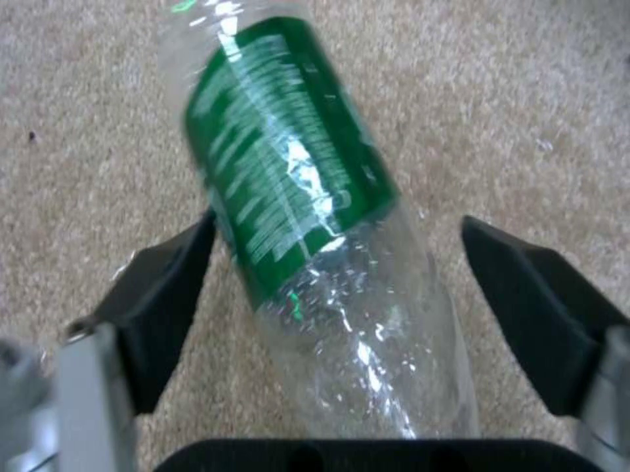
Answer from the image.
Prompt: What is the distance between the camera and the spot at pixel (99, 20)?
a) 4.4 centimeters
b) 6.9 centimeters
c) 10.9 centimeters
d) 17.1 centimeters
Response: d) 17.1 centimeters

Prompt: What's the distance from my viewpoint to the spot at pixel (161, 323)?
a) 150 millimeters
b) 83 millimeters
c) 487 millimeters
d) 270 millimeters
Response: b) 83 millimeters

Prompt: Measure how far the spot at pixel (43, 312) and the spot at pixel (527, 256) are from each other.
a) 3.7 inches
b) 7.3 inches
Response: b) 7.3 inches

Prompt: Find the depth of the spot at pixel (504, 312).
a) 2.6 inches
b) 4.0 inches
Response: b) 4.0 inches

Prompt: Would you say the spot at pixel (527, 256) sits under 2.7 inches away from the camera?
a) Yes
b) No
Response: b) No

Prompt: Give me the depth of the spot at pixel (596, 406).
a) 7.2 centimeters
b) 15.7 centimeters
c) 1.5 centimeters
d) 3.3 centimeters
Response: a) 7.2 centimeters

